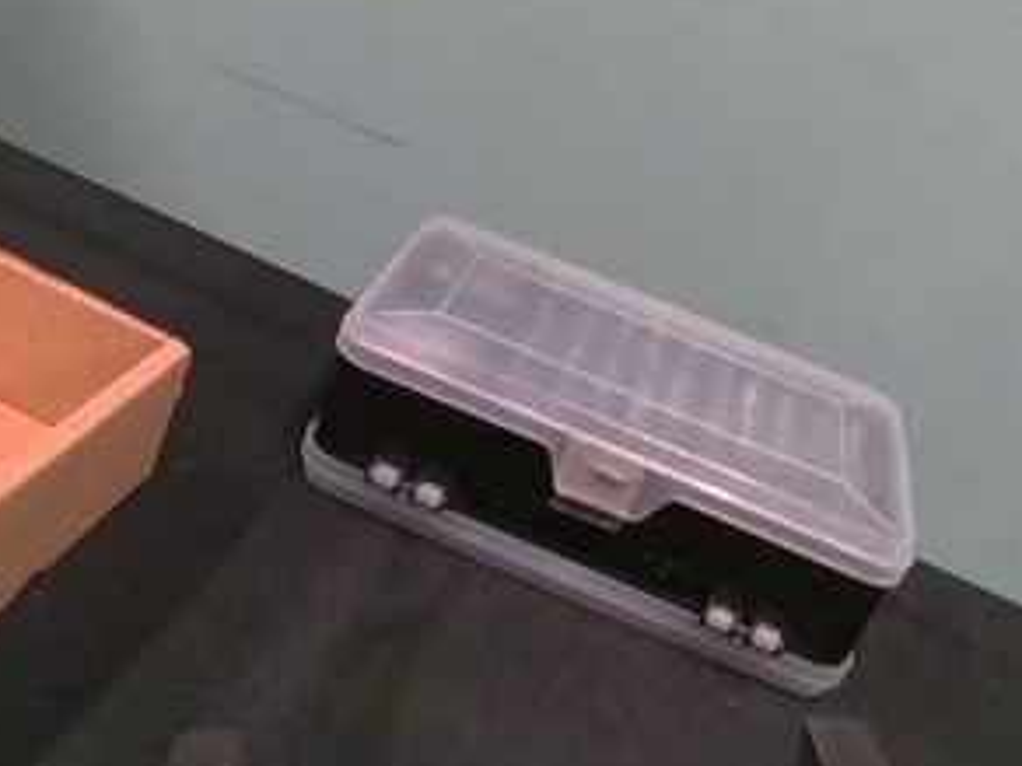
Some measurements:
In real life, the box at <610, 445> is about 15.3 centimeters long.
From where the picture was taken, the box at <610, 445> is about 35.1 centimeters away.
